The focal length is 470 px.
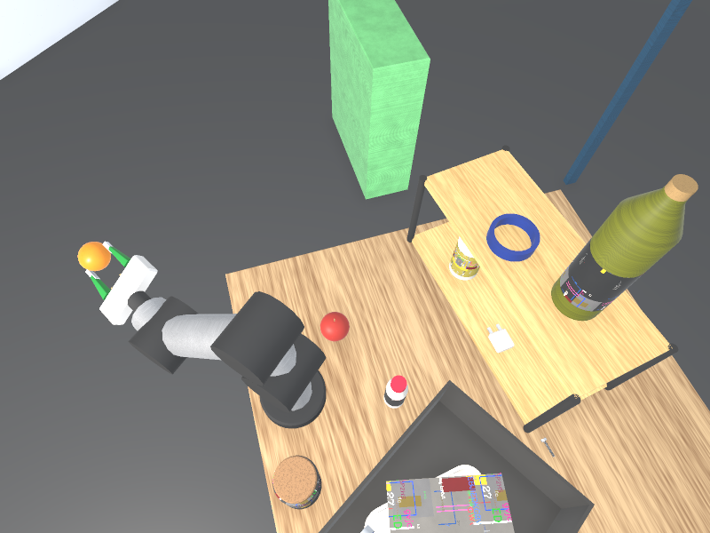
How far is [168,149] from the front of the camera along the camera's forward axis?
2.518 meters

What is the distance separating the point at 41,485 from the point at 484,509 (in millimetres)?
1667

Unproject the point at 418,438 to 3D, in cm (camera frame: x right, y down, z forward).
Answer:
(12.5, 34.0, 93.1)

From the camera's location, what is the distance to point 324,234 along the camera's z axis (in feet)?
7.411

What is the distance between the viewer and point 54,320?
6.615 feet

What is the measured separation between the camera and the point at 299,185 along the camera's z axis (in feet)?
7.907

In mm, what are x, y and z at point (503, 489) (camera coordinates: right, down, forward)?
(254, 380, 805)

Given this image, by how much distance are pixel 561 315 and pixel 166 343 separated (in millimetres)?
701

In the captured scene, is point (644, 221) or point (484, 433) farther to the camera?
point (484, 433)

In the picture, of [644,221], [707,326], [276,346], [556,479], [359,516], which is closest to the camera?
[644,221]

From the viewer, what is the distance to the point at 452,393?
34.96 inches

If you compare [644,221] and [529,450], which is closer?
[644,221]

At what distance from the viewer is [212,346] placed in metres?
0.709

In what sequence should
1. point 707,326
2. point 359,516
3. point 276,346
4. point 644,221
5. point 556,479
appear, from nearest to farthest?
point 644,221 < point 276,346 < point 556,479 < point 359,516 < point 707,326

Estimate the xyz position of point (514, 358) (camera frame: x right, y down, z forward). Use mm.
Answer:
(341, 196, 1006)

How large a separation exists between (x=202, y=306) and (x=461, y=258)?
1.379m

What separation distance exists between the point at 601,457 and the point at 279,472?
62.4 centimetres

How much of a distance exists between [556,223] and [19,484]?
6.507 ft

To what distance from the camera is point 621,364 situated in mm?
777

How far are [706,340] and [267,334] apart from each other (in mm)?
2111

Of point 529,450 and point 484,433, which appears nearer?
point 529,450

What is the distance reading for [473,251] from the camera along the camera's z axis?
2.903ft

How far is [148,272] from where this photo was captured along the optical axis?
93.3 centimetres
